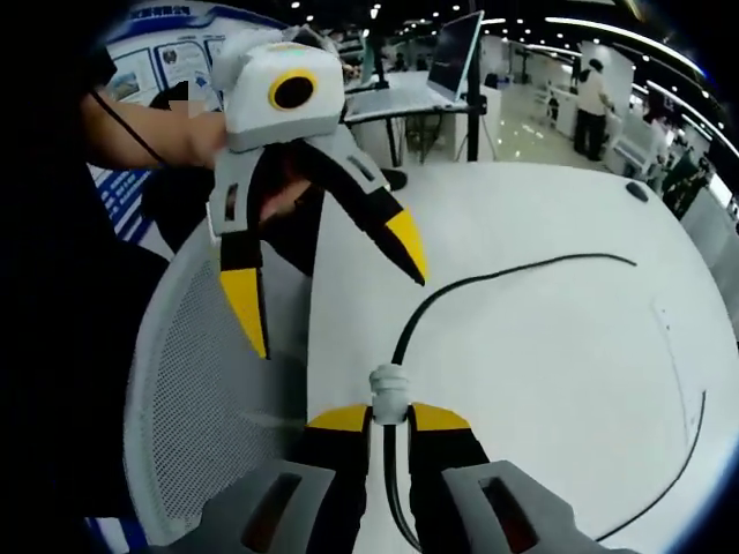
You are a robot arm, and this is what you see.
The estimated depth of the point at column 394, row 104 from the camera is 43.4 cm.
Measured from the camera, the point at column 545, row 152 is 213.3 cm away.
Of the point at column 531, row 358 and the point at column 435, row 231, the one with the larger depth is the point at column 435, row 231.
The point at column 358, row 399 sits 23.8 cm from the camera.
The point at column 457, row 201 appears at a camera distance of 41.2 cm.
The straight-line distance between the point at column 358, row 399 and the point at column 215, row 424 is 16.3 cm.
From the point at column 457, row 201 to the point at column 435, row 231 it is 9.7 cm.
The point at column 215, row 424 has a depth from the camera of 18.4 cm.
